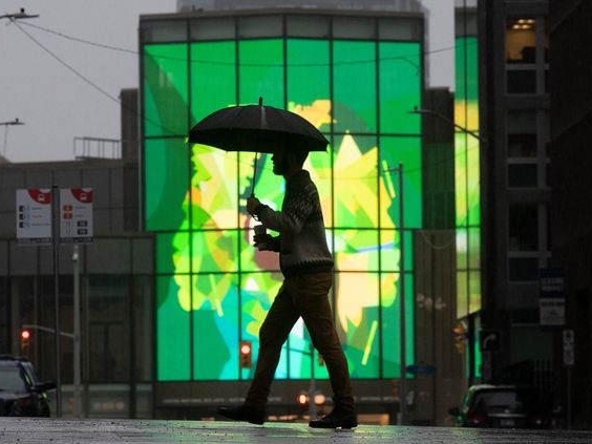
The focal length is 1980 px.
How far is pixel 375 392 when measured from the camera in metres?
71.6

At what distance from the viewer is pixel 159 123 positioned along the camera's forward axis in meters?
73.2

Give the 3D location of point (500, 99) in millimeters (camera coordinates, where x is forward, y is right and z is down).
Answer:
(61793, 6369, -3832)

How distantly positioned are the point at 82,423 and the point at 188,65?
6006 centimetres

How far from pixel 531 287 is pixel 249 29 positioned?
661 inches

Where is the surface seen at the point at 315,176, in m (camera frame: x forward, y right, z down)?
(73.27, 0.72, -1.67)

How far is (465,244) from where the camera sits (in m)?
66.2

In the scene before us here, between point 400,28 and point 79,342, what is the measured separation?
18.0 metres

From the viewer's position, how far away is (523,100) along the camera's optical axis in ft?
204

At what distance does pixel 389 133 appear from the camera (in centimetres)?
7344

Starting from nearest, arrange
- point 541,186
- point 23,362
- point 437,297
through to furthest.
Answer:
point 23,362
point 541,186
point 437,297

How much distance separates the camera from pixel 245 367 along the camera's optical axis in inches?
2558

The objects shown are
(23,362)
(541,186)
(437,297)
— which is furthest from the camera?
(437,297)

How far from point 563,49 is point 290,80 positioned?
20.7m

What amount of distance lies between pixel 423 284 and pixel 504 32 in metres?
14.3

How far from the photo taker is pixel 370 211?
72.7 m

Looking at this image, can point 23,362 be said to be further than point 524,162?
No

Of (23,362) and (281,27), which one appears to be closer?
(23,362)

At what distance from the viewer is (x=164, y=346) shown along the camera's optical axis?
238ft

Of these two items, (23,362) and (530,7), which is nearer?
(23,362)

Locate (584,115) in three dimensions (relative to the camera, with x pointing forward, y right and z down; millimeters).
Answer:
(50901, 7399, -2723)

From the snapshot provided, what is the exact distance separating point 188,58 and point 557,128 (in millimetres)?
21583

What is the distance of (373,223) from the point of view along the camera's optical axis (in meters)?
72.7
